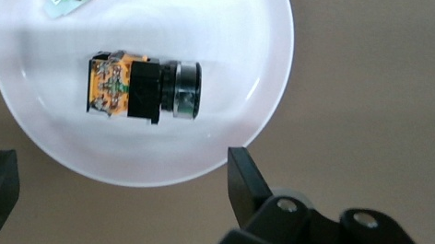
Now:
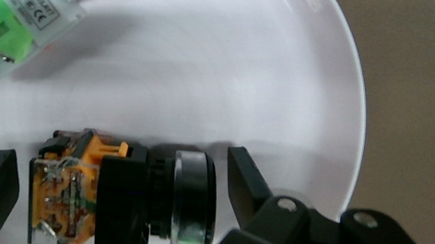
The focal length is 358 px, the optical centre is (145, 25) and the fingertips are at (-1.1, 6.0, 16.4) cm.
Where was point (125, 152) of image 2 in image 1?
[146, 59]
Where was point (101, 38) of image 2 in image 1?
out of view
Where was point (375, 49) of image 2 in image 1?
[303, 2]
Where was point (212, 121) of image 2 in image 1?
[199, 45]
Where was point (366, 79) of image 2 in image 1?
[295, 22]
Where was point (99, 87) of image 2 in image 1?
[129, 21]
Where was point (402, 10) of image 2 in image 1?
out of view
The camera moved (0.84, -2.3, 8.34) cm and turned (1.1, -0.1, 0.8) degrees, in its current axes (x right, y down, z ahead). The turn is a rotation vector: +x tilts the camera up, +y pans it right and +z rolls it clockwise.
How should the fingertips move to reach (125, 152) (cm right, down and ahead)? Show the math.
In image 1: (146, 59)
Lens distortion: small
Without the rotation = (146, 59) rotated by (-1.1, 0.1, -0.8) degrees = (147, 66)
Shift in y = 66 − 152 = -86 px
Pixels from centre = 66 − 25 = 41 px
Depth = (focal length × move down − pixels from centre × move ahead) ÷ shift = (358 × (-2.3) − 41 × 8.34) ÷ (-86) = (-823.4 − 341.94) ÷ (-86) = -1165.34 ÷ (-86) = 13.6 cm
Right of the camera = (x − centre x) × depth ÷ focal length = (125 − 145) × 13.6 ÷ 358 = -0.8 cm
Down from the camera = (y − centre y) × depth ÷ focal length = (152 − 25) × 13.6 ÷ 358 = 4.8 cm
From the fingertips = (right, down, depth) − fingertips = (-0.8, 4.8, 13.6) − (-1.1, 6.0, 16.4) = (0.3, -1.2, -2.8) cm
Between the fingers? maybe
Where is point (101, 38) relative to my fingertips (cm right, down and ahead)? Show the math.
In image 1: out of view, so can't triangulate
Estimated depth ≈ 14.6 cm
Right of the camera = (x − centre x) × depth ÷ focal length = (101 − 145) × 14.6 ÷ 358 = -1.8 cm
Down from the camera = (y − centre y) × depth ÷ focal length = (38 − 25) × 14.6 ÷ 358 = 0.5 cm
From the fingertips = (right, down, depth) − fingertips = (-1.8, 0.5, 14.6) − (-1.1, 6.0, 16.4) = (-0.7, -5.5, -1.8) cm
Between the fingers? no
